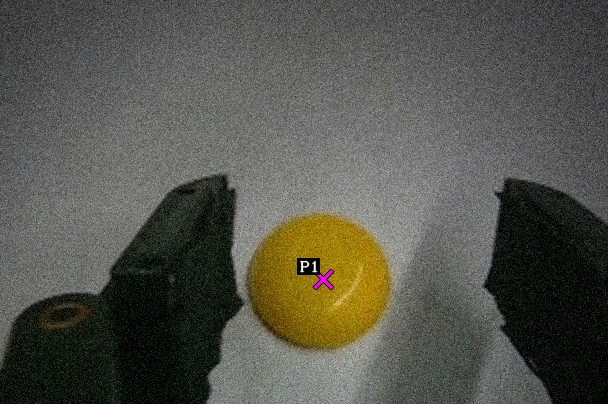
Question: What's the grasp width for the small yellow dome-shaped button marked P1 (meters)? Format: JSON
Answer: {"estimate_m": 0.028}

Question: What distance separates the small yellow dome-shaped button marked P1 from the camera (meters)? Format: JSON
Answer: {"estimate_m": 0.110}

